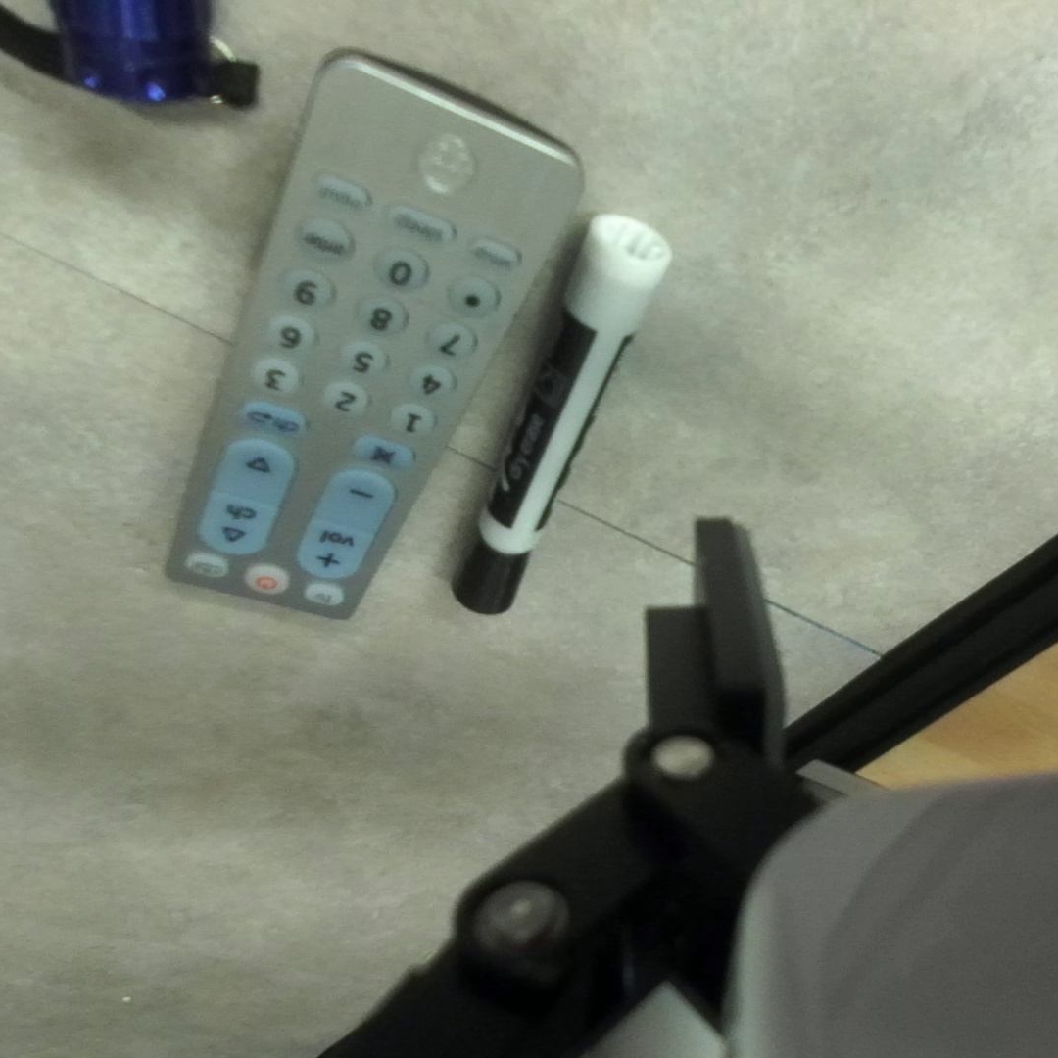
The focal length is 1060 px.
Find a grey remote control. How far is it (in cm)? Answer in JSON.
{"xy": [375, 333], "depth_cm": 21.3}
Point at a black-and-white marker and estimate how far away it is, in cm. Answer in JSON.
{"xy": [560, 415], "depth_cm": 24.3}
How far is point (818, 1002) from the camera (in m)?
0.068
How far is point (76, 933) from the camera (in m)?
0.441
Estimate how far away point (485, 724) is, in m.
0.362
